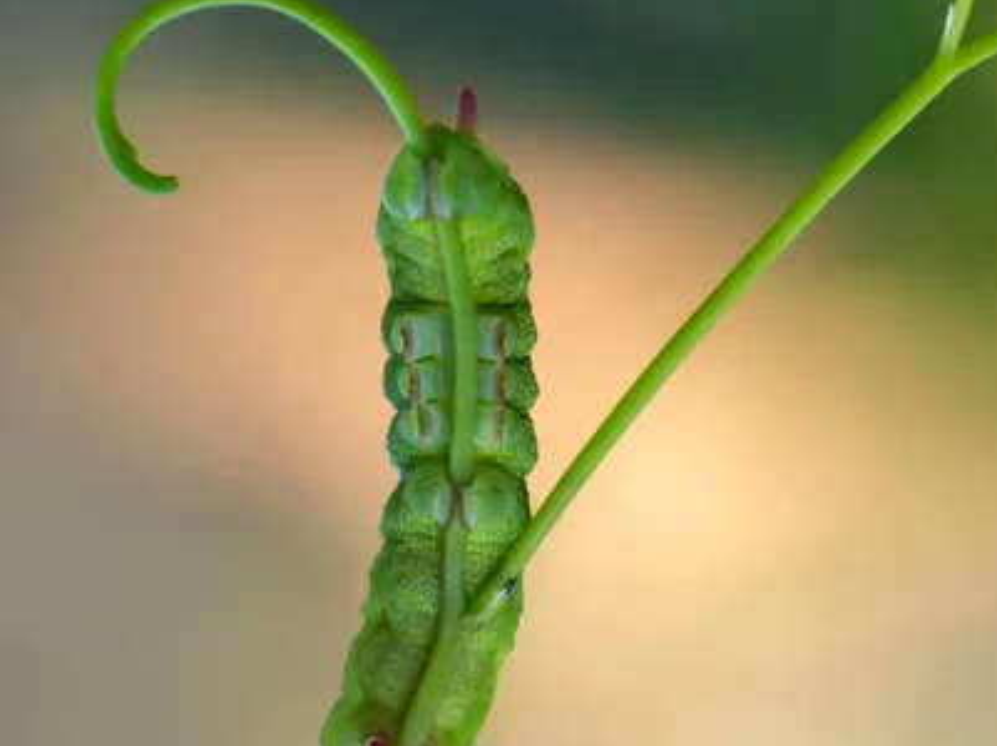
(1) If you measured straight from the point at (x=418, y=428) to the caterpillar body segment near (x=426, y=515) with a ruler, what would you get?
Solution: 5 mm.
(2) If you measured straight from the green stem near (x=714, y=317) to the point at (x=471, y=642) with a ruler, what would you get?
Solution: 21 mm.
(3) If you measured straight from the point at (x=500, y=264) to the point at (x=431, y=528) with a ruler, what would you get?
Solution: 14 mm.
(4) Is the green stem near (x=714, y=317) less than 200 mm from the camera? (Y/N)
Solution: Y.
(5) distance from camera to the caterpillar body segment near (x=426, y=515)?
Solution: 124 mm.
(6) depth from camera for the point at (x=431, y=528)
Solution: 125 mm.
